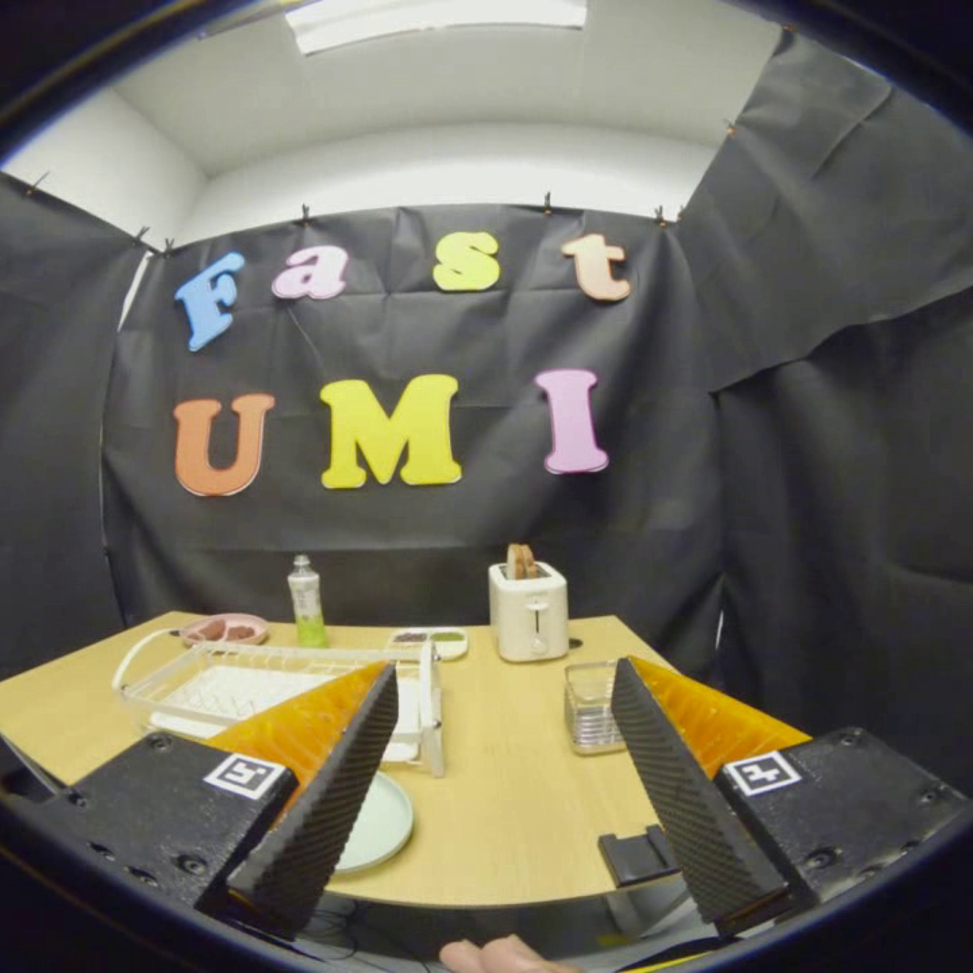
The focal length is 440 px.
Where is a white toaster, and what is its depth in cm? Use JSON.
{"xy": [529, 611], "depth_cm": 72.4}
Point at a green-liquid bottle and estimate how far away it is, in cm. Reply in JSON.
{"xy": [304, 602], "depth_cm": 75.0}
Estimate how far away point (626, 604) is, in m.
1.149
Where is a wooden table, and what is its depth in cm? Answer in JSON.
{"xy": [511, 811], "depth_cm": 30.6}
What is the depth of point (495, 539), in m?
1.093
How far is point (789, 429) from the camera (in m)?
0.812
